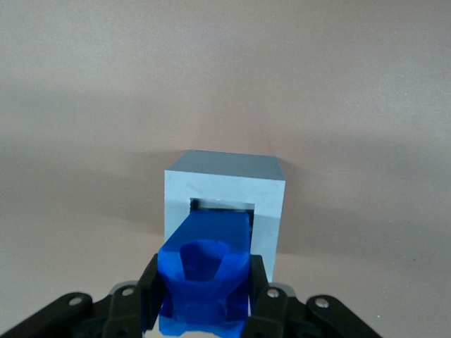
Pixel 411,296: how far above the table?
It's 0.000 m up.
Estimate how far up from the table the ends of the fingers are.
The drop is 0.133 m.
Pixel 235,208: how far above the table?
Its height is 0.072 m.
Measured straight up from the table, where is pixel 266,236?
Its height is 0.074 m.
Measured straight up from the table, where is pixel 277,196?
It's 0.074 m up.
